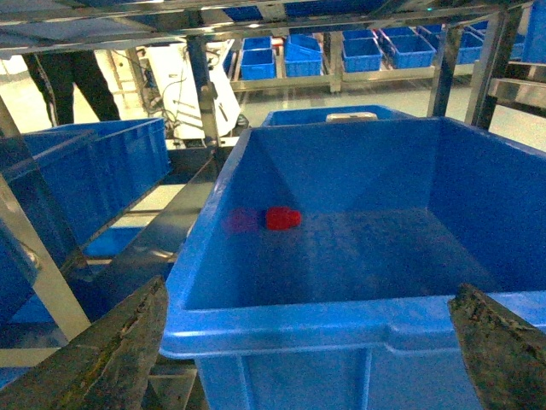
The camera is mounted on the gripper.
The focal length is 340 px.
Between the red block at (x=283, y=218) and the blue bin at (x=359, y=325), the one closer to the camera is the blue bin.
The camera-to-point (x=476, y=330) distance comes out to 87 mm.
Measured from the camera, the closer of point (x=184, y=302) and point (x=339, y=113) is point (x=184, y=302).
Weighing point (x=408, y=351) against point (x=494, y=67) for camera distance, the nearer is point (x=408, y=351).
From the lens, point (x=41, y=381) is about 61 mm away.
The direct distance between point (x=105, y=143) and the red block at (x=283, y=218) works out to 398 mm.
